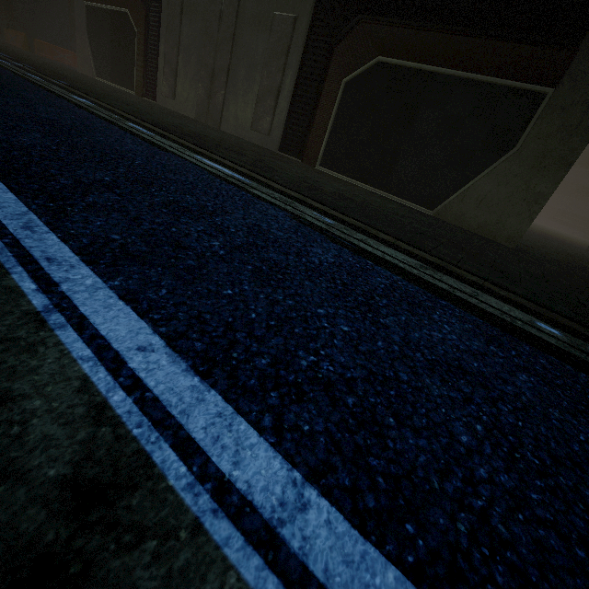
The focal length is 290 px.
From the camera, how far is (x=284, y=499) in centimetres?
91

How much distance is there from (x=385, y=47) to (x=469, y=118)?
307 centimetres

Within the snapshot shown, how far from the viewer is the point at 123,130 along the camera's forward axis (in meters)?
5.57

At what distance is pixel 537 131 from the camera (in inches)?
262

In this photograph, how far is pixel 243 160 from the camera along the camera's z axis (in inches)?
255

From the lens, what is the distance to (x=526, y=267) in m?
5.61

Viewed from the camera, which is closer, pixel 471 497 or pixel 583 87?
pixel 471 497

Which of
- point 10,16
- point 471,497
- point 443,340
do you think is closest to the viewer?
point 471,497

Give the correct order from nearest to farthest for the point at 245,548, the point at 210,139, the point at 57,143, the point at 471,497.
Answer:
the point at 245,548, the point at 471,497, the point at 57,143, the point at 210,139

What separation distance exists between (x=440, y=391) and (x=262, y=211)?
2827mm

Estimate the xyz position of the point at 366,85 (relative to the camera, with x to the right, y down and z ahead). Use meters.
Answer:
(2.09, -6.05, 8.52)

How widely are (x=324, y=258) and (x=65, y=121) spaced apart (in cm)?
500

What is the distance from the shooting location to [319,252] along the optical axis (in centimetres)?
296

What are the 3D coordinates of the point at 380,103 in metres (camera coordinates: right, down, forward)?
(2.46, -5.46, 8.41)

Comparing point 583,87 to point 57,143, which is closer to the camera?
point 57,143

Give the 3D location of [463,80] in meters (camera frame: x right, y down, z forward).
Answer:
(4.15, -5.25, 7.23)

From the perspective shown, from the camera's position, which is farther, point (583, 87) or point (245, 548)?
point (583, 87)

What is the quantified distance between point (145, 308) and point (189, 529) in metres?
1.00

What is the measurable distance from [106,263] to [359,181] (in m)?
8.88

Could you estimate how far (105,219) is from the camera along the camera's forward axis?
7.14ft

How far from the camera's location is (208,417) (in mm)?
1072

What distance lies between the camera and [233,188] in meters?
4.21

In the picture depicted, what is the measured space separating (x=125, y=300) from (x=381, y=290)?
197 cm
